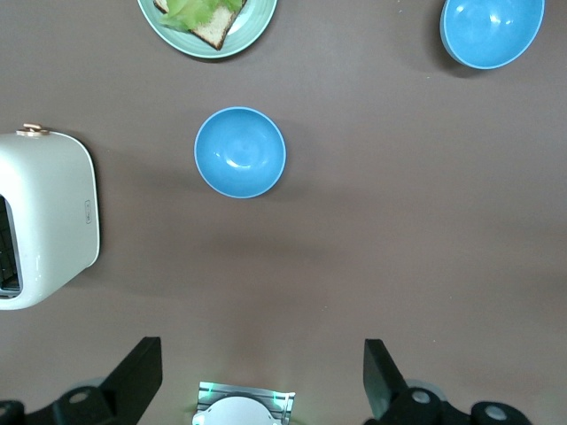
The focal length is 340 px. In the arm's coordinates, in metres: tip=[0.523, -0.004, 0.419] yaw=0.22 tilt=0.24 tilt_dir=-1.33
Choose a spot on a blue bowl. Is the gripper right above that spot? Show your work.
Blue bowl: at (239, 143)
Going straight down, the gripper lands at: (277, 177)
Offset right in the picture: about -0.060 m
Offset up in the picture: about 0.046 m
Picture right, in the arm's axes = (cos(yaw), sin(yaw)) = (cos(0.22), sin(0.22)) = (0.976, 0.218)
Picture up, in the arm's axes = (-sin(yaw), cos(yaw)) = (-0.218, 0.976)
Move = offset right * picture right + offset up * picture up = -0.060 * (0.976, 0.218) + 0.046 * (-0.218, 0.976) = (-0.069, 0.032) m
Goal = tip + move = (0.523, -0.004) + (-0.069, 0.032) = (0.454, 0.028) m
Length of the move = sqrt((-0.069)^2 + 0.032^2) = 0.076 m
Lined up (within 0.02 m)? 0.076 >= 0.02, so no
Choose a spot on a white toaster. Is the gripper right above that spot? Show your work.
White toaster: at (50, 243)
Going straight down, the gripper lands at: (277, 177)
Offset right in the picture: about -0.307 m
Offset up in the picture: about -0.065 m
Picture right, in the arm's axes = (cos(yaw), sin(yaw)) = (cos(0.22), sin(0.22)) = (0.976, 0.218)
Picture up, in the arm's axes = (-sin(yaw), cos(yaw)) = (-0.218, 0.976)
Move = offset right * picture right + offset up * picture up = -0.307 * (0.976, 0.218) + (-0.065) * (-0.218, 0.976) = (-0.285, -0.130) m
Goal = tip + move = (0.523, -0.004) + (-0.285, -0.130) = (0.238, -0.134) m
Length of the move = sqrt((-0.285)^2 + (-0.130)^2) = 0.313 m
Lined up (within 0.02 m)? 0.313 >= 0.02, so no
